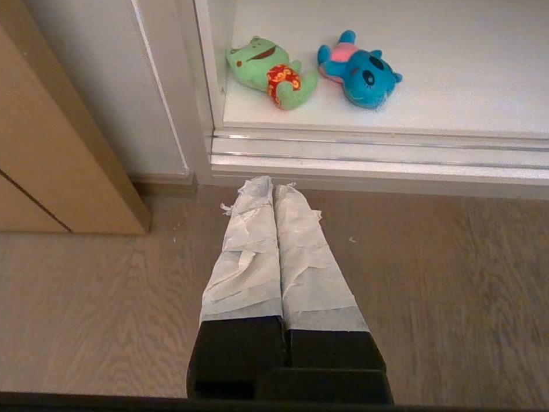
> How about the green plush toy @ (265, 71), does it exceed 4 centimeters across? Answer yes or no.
Yes.
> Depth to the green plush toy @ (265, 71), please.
It's roughly 75.3 centimeters from the lens.
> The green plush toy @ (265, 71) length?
17.9 centimeters, roughly.
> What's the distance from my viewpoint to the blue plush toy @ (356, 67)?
Close to 72.8 centimeters.
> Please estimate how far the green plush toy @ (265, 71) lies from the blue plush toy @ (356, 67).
Close to 17.5 centimeters.
